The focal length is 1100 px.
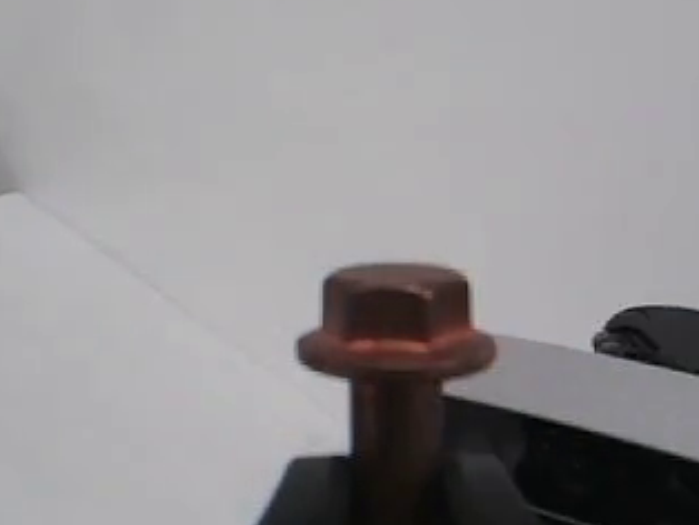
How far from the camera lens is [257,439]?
2.277 feet

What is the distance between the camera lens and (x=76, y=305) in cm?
73.9

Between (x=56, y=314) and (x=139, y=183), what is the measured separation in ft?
0.427

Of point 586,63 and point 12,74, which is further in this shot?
point 12,74

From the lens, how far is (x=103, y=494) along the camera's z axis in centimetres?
55.5

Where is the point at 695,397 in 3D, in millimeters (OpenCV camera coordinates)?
(60, 23, 191)

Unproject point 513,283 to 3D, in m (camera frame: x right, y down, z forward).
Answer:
(0.108, 0.014, 0.723)

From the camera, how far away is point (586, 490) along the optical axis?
0.190 m

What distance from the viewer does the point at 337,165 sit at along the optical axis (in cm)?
74.6

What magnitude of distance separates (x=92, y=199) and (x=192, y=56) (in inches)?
5.27

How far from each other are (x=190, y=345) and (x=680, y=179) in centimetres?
34.9

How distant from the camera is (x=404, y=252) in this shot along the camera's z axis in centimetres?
74.3

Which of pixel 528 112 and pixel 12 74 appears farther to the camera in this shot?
pixel 12 74

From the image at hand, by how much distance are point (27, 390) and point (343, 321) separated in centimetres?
53.3

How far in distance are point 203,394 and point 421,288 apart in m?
0.622

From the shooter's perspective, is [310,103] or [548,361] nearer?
[548,361]

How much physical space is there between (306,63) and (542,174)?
0.578 feet

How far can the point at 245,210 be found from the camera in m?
0.775

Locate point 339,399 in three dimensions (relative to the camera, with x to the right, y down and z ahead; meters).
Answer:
(-0.007, 0.098, 0.786)

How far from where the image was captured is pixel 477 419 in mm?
195

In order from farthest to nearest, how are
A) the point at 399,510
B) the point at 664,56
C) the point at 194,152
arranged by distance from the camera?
the point at 194,152
the point at 664,56
the point at 399,510

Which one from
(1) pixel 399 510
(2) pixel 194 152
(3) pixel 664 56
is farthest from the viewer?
(2) pixel 194 152

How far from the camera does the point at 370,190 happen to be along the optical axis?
29.20 inches
